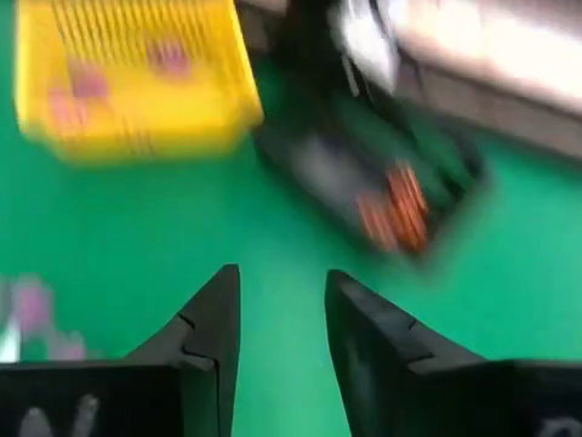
the yellow bin at (136,74) approach depth from the gripper tips = 0.243 m.
gripper lateral delta to the yellow bin at (136,74) = Left 0.099 m.
the yellow bin at (136,74) above/below tool axis (wrist cam) = Up 0.053 m.
